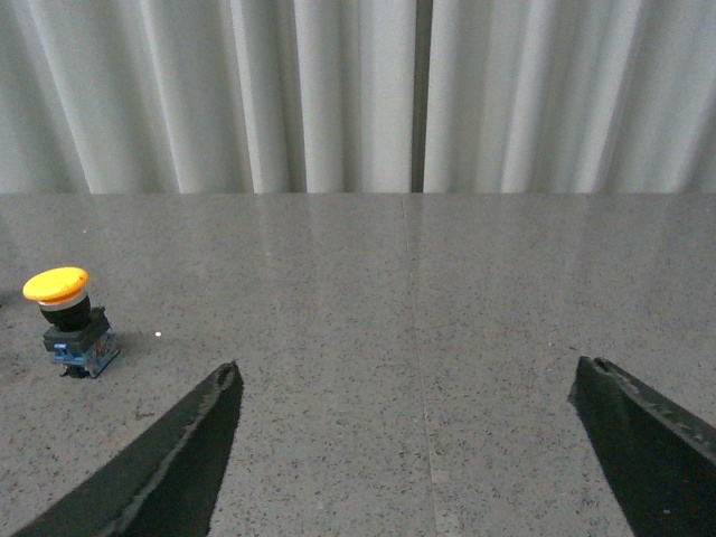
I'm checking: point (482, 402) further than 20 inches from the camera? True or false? False
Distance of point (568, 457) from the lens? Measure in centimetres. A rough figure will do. 27 centimetres
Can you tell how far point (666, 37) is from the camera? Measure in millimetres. 584 millimetres
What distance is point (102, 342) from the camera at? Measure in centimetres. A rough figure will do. 34 centimetres
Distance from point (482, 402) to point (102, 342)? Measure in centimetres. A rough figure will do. 28 centimetres
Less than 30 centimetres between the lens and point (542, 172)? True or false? False
